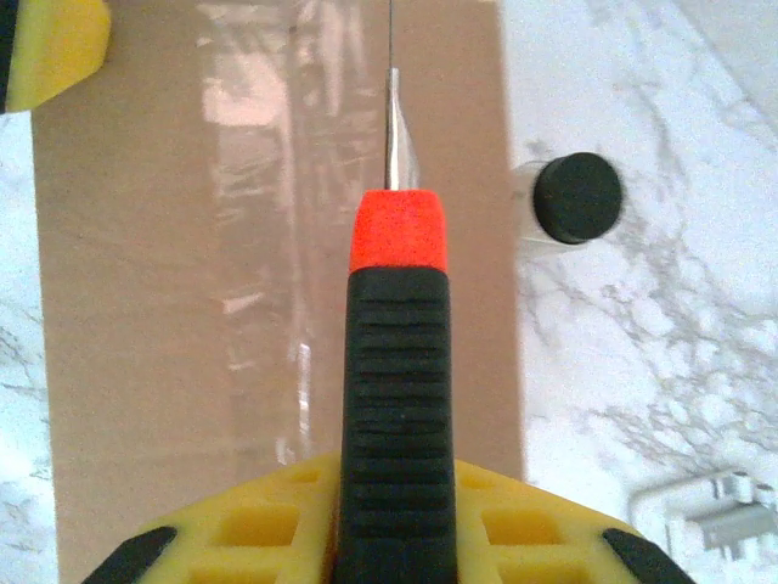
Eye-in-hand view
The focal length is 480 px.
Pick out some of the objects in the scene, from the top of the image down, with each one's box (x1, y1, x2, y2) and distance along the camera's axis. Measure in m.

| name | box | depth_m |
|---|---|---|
| yellow and black object | [0, 0, 111, 113] | 0.099 |
| bottle with black cap | [513, 152, 624, 255] | 0.222 |

